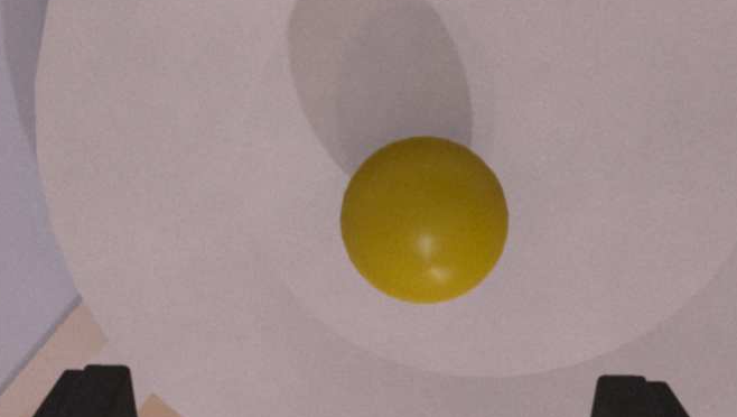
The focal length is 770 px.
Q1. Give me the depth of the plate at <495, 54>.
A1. About 18.5 cm.

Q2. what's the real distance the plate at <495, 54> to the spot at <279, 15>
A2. Roughly 5.2 cm in a straight line.

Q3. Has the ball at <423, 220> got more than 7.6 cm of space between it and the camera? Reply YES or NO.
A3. YES.

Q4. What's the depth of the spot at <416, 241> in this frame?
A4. About 16.6 cm.

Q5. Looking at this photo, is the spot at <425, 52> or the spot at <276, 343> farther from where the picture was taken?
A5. The spot at <276, 343> is deeper.

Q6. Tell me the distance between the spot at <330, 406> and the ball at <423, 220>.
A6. Roughly 9.2 cm.

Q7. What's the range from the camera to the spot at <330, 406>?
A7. 23.3 cm, roughly.

